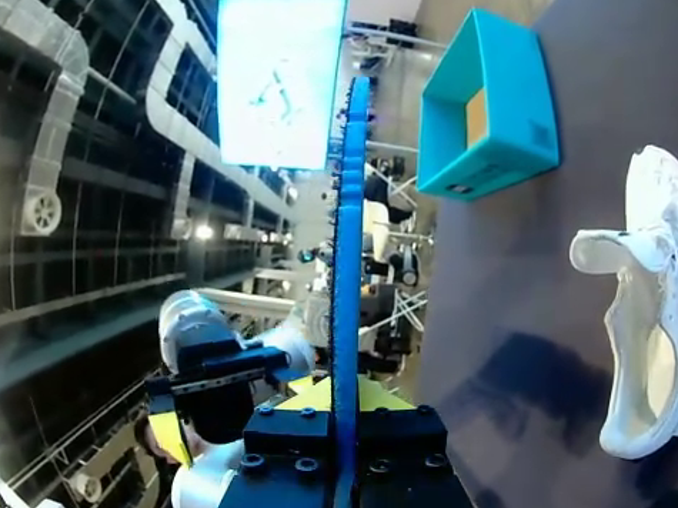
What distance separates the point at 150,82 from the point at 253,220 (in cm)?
407.6

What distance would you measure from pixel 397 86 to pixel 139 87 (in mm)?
4593

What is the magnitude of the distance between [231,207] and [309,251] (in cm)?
358.9

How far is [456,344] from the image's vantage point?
0.689 metres

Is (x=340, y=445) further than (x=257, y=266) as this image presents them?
No

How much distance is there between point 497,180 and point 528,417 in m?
0.430

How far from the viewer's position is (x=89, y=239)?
10.155 ft

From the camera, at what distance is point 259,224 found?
22.548 feet

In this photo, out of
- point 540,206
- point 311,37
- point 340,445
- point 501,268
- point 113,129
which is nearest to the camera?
point 340,445

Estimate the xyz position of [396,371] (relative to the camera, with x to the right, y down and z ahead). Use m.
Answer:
(0.702, 1.450, 3.465)

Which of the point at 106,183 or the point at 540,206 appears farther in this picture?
the point at 106,183

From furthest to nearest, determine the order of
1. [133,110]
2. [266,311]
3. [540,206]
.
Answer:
[266,311] → [133,110] → [540,206]

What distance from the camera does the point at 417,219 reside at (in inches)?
150.22

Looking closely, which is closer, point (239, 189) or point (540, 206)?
point (540, 206)

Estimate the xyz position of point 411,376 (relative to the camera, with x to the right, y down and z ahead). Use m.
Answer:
(0.808, 1.354, 3.083)

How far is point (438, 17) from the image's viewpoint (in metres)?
3.218

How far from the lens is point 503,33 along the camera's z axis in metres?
0.367

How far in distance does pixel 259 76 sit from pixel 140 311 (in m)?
4.368

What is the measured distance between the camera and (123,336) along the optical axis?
361.7cm

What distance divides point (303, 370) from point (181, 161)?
5601 millimetres

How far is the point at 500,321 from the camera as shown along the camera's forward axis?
20.03 inches

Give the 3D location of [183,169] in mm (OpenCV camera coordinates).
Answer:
(-2828, -1568, 4806)

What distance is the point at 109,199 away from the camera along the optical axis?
335.0cm
